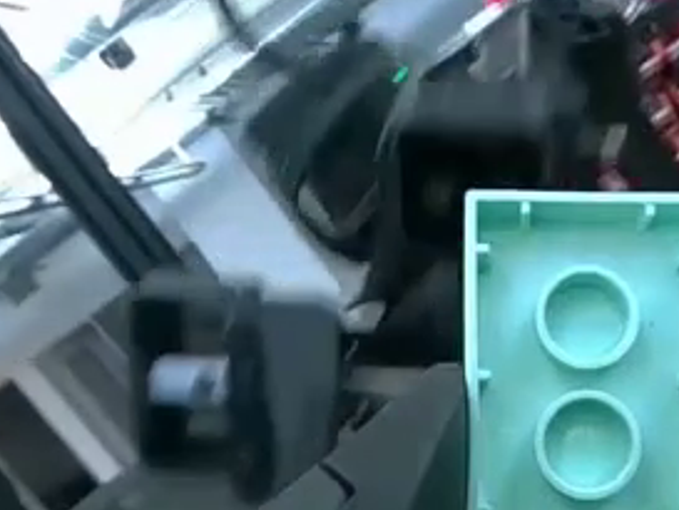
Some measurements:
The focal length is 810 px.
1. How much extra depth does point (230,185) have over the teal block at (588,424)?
around 4.72 m
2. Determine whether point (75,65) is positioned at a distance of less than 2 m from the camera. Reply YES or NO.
NO
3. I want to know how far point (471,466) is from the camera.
around 0.10 m
